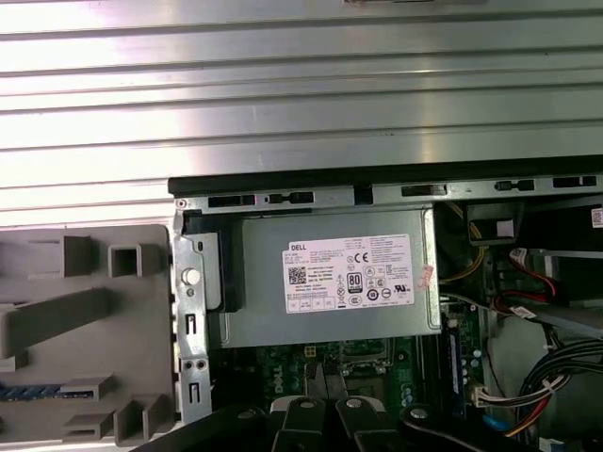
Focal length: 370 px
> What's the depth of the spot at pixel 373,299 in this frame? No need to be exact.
About 0.22 meters
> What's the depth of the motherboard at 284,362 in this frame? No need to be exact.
About 0.36 meters
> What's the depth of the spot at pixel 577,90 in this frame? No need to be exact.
About 0.40 meters
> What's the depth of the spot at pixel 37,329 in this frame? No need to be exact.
About 0.27 meters
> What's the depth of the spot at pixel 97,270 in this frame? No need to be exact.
About 0.37 meters
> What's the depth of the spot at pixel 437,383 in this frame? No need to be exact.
About 0.36 meters
